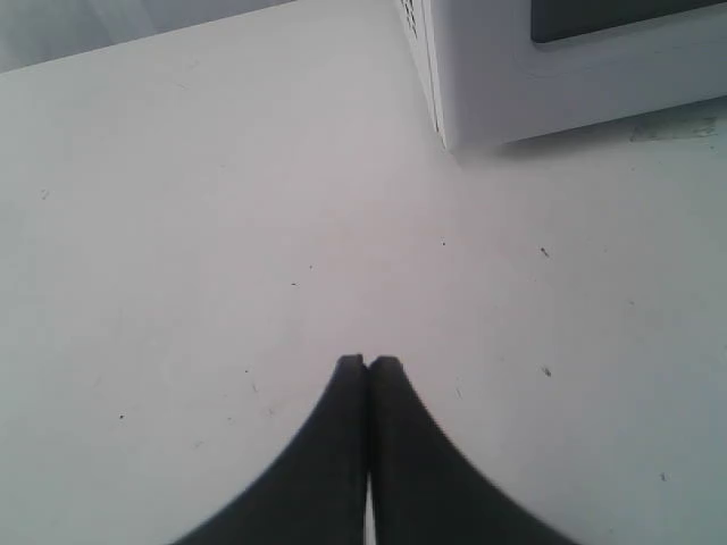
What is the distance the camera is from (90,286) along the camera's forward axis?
36.1 cm

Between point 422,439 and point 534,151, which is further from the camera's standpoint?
point 534,151

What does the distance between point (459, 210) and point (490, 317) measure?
0.285 feet

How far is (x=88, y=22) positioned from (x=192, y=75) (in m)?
0.212

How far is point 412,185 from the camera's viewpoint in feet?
1.229

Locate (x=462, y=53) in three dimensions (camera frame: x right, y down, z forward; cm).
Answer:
(5.6, -10.6, 30.9)

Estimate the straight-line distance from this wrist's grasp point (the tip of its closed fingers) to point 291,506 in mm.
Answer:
55

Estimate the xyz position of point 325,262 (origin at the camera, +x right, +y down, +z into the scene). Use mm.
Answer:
(-22, 9, 335)

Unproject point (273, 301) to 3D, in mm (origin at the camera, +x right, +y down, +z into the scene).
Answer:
(-51, 31, 320)

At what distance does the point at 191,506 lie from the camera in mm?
240

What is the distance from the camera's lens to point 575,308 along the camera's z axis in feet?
0.911

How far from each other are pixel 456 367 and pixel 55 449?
19.8cm

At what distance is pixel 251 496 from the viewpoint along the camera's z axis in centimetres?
6.9

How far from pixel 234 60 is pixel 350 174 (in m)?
0.266

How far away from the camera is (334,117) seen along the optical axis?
0.461m

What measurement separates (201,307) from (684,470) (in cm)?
24.9

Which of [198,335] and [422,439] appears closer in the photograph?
[422,439]

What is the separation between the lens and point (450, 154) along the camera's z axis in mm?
392

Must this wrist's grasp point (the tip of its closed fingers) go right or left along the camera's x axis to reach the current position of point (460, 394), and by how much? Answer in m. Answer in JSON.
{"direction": "right", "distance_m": 0.043}

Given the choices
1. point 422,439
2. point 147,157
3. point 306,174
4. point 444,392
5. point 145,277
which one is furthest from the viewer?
point 147,157

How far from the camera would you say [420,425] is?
0.088 m

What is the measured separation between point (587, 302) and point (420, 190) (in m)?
0.134

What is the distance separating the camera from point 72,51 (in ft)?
2.301

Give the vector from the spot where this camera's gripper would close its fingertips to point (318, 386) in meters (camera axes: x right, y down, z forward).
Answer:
(-0.022, 0.036, 0.153)

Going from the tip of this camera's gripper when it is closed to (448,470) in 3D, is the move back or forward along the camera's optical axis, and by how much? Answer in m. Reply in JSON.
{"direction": "back", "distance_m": 0.045}

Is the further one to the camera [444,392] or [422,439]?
[444,392]

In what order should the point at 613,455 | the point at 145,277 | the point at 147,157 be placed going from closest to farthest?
the point at 613,455 → the point at 145,277 → the point at 147,157
